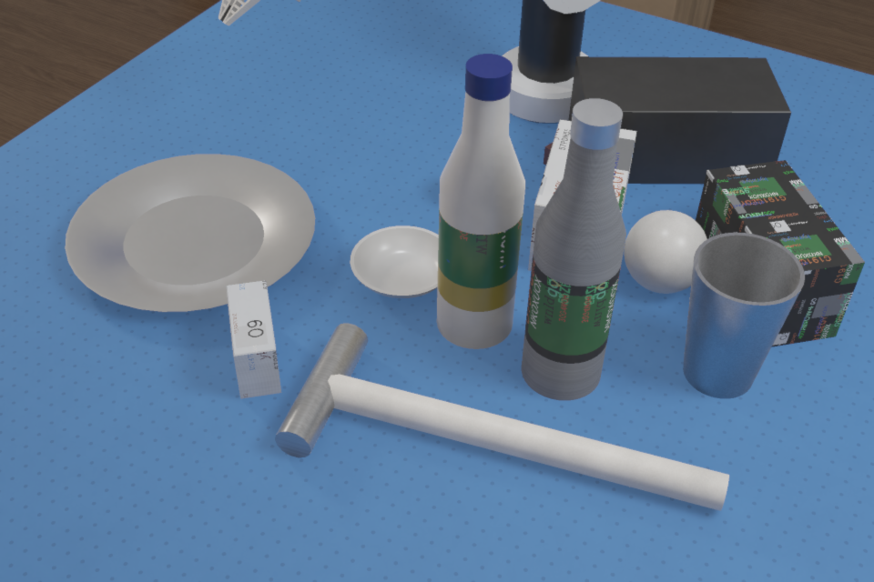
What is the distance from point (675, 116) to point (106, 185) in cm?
50.0

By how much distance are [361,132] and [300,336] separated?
0.28 metres

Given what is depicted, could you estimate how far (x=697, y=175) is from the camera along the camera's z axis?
3.149 ft

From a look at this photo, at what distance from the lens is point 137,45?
9.676 feet

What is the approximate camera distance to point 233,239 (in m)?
0.90

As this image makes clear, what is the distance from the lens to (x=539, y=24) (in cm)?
98.5

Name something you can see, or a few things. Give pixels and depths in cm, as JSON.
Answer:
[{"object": "ball", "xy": [663, 251], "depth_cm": 81.5}, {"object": "bottle", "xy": [576, 262], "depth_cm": 68.2}]

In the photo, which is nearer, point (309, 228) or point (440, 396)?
point (440, 396)

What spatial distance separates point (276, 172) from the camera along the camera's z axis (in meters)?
0.94

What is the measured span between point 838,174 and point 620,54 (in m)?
0.27

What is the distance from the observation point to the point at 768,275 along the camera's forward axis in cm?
75.7

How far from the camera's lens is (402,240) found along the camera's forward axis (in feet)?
2.91

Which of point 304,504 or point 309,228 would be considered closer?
point 304,504

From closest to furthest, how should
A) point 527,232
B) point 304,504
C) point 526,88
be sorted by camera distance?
point 304,504, point 527,232, point 526,88

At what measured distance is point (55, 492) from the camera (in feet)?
2.33

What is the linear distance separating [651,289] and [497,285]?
0.15 metres

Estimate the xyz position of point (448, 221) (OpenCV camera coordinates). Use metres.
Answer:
(0.008, -0.049, 0.740)

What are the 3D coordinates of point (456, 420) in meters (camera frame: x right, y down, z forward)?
(0.014, 0.090, 0.729)
